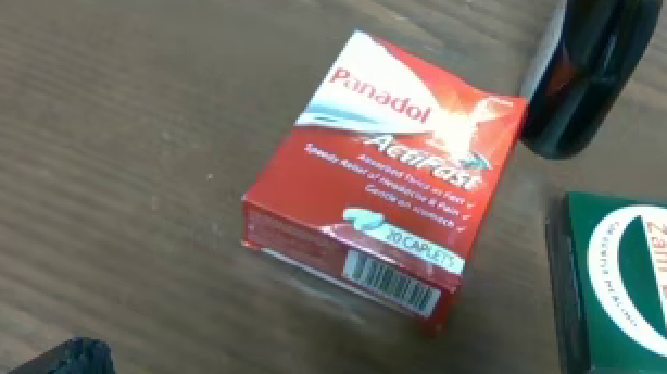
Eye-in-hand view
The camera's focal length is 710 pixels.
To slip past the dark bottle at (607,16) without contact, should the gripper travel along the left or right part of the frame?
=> left
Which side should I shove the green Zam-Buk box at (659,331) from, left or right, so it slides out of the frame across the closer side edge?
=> left
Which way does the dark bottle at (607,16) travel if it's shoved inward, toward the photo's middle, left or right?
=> left
